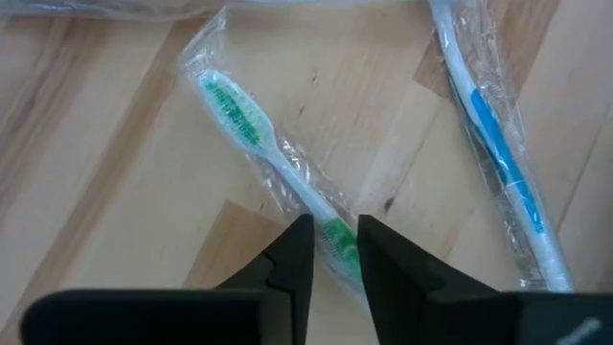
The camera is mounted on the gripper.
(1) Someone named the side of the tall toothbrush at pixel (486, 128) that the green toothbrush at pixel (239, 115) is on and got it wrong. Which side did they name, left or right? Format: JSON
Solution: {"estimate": "right"}
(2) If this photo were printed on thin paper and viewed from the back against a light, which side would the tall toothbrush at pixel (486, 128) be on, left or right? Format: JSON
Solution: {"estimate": "left"}
